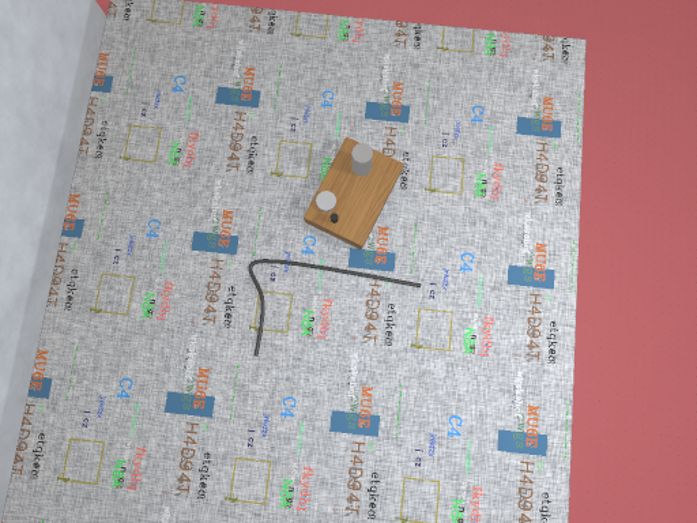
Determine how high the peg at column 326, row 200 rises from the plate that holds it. 0.9 cm
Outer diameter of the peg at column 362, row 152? 3.1 cm
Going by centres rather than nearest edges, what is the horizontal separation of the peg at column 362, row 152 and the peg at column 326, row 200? 8.0 cm
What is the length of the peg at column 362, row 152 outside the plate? 5.9 cm
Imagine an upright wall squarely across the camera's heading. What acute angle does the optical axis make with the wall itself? 10°
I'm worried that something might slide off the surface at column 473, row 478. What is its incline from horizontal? 0°
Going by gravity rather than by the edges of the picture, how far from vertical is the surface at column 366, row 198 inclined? 90°
